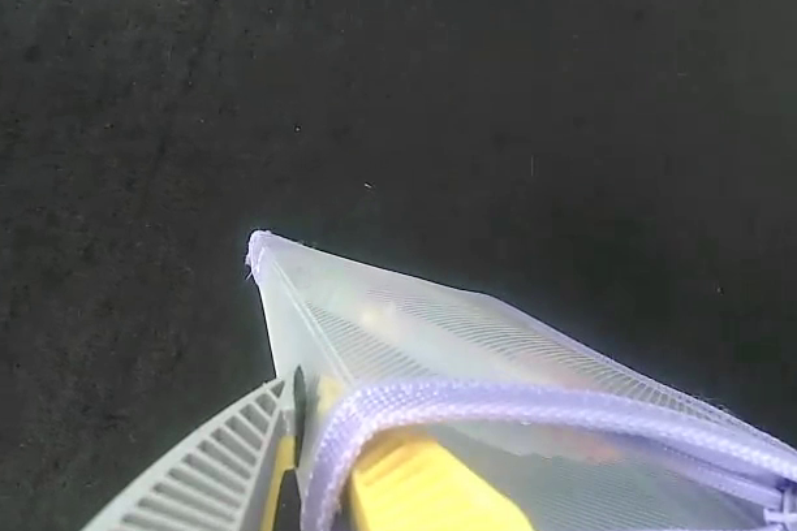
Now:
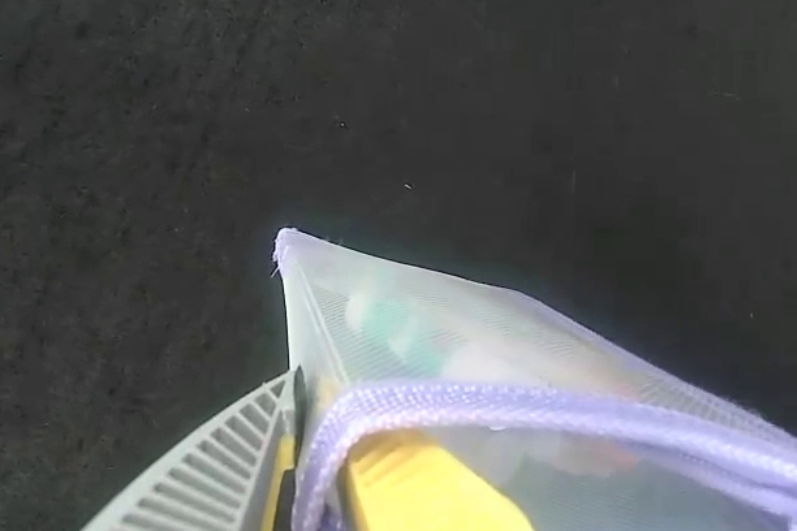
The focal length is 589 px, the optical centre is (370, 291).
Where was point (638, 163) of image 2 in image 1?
[594, 149]
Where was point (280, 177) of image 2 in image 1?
[240, 186]
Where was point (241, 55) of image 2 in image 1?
[192, 67]
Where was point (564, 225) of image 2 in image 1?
[525, 215]
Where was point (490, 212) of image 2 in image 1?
[451, 207]
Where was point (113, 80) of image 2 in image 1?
[66, 100]
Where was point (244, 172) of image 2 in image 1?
[203, 183]
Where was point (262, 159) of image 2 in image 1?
[220, 169]
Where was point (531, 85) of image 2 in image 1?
[483, 79]
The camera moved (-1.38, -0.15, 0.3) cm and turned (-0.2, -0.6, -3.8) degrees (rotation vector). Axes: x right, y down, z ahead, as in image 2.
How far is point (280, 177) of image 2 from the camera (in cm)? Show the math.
In image 1: (240, 186)
Lens distortion: small
Corrected for the turn = (240, 186) rotated by (0.2, 0.6, 3.8) degrees = (254, 176)
Disparity in x = 254 - 280 = -26 px
Pixels from centre = 254 - 370 = -116 px
Depth = (focal length × move right - pixels from centre × move ahead) / disparity = (589 × (-1.38) - (-116) × 0.3) / (-26) = (-812.82 - (-34.8)) / (-26) = -778.02 / (-26) = 29.9 cm
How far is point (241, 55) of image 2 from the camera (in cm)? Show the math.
In image 1: (192, 67)
Lens distortion: small
Corrected for the turn = (192, 67) rotated by (0.2, 0.6, 3.8) degrees = (214, 54)
Disparity in x = 214 - 241 = -27 px
Pixels from centre = 214 - 370 = -156 px
Depth = (focal length × move right - pixels from centre × move ahead) / disparity = (589 × (-1.38) - (-156) × 0.3) / (-27) = (-812.82 - (-46.8)) / (-27) = -766.02 / (-27) = 28.4 cm
